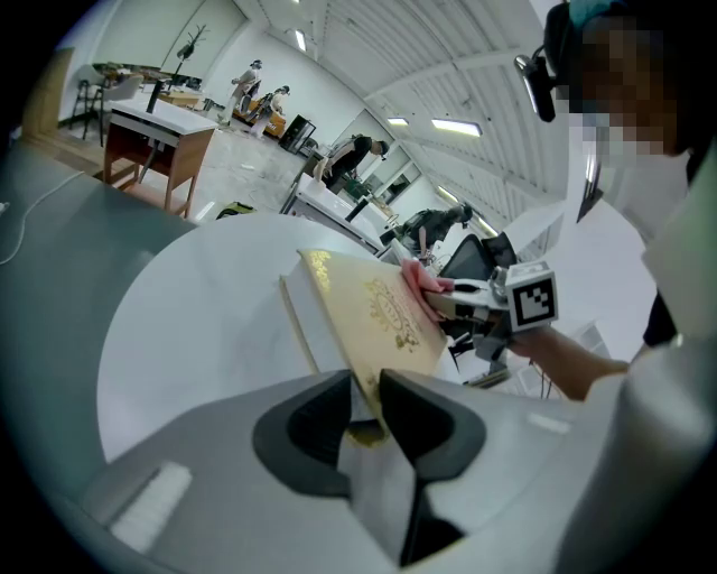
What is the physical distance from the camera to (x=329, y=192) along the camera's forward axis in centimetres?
116.3

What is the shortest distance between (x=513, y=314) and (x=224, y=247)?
0.328 meters

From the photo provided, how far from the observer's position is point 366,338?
13.1 centimetres

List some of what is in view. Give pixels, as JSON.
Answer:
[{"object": "book", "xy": [375, 315]}]

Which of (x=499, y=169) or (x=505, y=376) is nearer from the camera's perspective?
(x=505, y=376)

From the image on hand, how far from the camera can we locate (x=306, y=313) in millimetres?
135

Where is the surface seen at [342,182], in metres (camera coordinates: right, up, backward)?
(-0.437, 1.976, -2.892)

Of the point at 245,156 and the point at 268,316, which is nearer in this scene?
the point at 268,316

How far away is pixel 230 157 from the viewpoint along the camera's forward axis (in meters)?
1.804

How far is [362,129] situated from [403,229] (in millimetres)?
4846

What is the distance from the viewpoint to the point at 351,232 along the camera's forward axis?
1078 millimetres

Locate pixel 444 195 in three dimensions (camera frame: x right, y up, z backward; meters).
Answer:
(2.642, 3.012, -4.920)

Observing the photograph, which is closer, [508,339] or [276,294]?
[276,294]

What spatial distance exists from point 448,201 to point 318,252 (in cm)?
625.3

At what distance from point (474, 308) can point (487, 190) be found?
473.6 centimetres

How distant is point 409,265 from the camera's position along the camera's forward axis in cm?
26.9

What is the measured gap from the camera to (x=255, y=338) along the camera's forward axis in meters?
0.109

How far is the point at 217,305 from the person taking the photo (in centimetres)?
10.1
